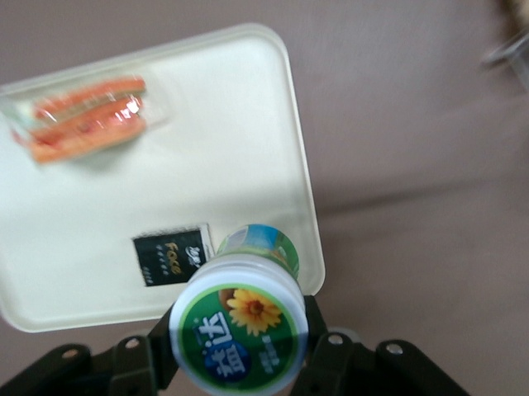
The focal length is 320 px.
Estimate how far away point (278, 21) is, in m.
0.289
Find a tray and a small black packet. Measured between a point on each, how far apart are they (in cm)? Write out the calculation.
Tray: at (223, 165), depth ≈ 32.0 cm
Small black packet: at (171, 255), depth ≈ 31.9 cm
Offset across the image ≈ 10.4 cm
Depth offset = 32.0 − 31.9 = 0.1 cm
Distance = √(offset across the image² + depth offset²) = √(10.4² + 0.1²) = 10.4 cm
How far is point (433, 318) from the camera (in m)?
0.330
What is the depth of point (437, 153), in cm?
29.6
